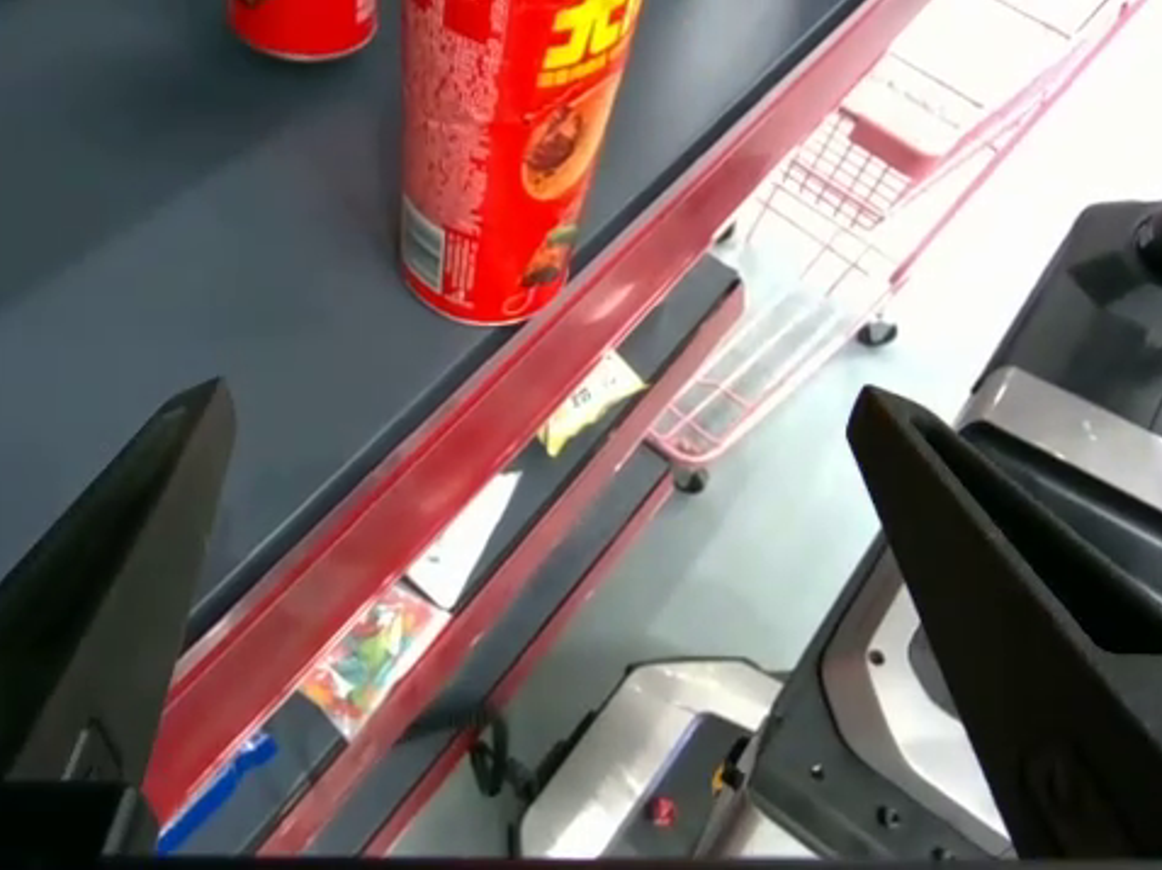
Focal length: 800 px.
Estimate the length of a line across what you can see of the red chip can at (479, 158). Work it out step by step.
Actual size ≈ 6.0 cm
Edges: (405, 158), (594, 160)
Size in pixels = sqrt((594 - 405)^2 + (160 - 158)^2) = 189 px
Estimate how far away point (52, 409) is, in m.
0.266
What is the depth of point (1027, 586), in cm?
8.7
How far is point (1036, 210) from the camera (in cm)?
178.2
